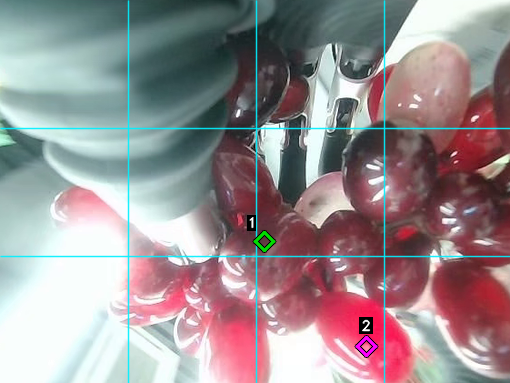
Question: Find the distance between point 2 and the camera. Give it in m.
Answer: 0.076 m

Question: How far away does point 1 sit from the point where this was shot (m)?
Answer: 0.072 m

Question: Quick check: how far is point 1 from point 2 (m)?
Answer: 0.040 m

